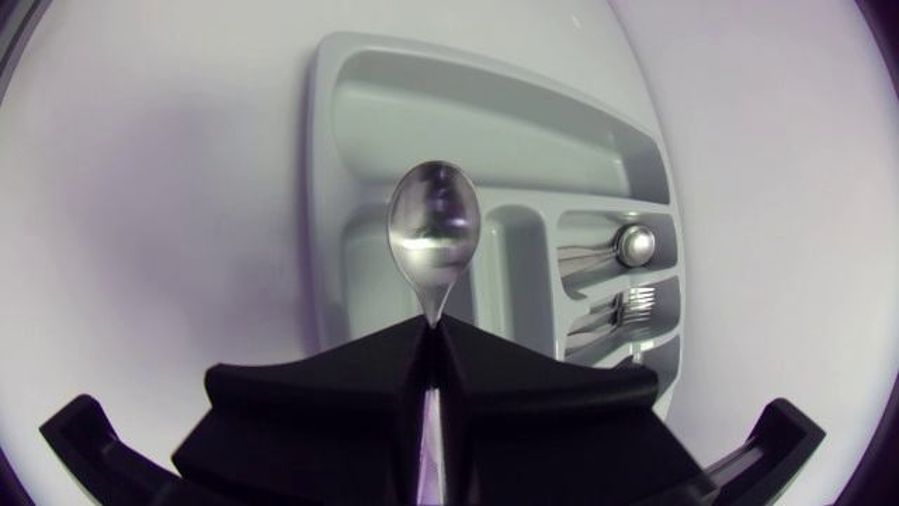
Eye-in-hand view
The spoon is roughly 2.7 cm across.
